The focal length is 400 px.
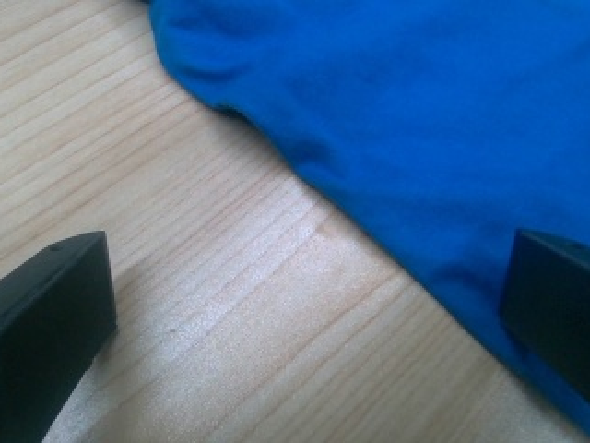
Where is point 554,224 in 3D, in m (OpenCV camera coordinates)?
(0.061, 0.001, 0.100)

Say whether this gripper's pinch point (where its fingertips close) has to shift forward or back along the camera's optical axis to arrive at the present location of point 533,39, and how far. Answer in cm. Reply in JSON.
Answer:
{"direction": "forward", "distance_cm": 2.7}

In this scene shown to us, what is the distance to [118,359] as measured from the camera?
0.298 feet

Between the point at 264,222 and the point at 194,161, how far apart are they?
0.028 m

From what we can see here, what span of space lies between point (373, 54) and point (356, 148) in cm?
3.3

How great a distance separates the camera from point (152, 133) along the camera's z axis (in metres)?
0.118

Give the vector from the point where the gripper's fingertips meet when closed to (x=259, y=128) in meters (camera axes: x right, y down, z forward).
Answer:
(-0.011, -0.035, 0.003)

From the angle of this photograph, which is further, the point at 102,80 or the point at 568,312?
the point at 102,80

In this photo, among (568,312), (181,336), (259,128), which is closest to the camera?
(568,312)

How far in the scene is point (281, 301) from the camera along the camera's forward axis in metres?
0.100

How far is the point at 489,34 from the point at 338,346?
0.116 m

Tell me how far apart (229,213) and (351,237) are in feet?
0.110

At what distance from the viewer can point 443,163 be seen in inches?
4.60

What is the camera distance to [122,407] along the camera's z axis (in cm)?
8.7

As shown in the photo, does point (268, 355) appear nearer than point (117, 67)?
Yes

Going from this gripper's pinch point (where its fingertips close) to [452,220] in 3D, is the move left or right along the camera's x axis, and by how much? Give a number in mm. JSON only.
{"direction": "right", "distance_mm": 41}

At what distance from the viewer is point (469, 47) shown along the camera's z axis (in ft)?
0.445

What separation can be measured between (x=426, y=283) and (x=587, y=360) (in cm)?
3.8

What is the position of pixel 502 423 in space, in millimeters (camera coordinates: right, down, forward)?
(46, 45, 93)

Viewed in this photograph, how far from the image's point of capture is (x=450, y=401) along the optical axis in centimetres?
9.4

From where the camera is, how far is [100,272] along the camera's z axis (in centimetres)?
7.7

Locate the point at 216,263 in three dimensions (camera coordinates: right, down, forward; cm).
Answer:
(-2.1, 1.1, 10.3)

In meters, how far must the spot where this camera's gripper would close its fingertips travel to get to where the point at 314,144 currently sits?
0.030

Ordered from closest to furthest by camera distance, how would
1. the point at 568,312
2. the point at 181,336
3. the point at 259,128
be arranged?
the point at 568,312 < the point at 181,336 < the point at 259,128

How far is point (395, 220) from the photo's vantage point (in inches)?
4.28

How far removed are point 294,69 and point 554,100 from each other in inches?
3.23

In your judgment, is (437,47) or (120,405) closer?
(120,405)
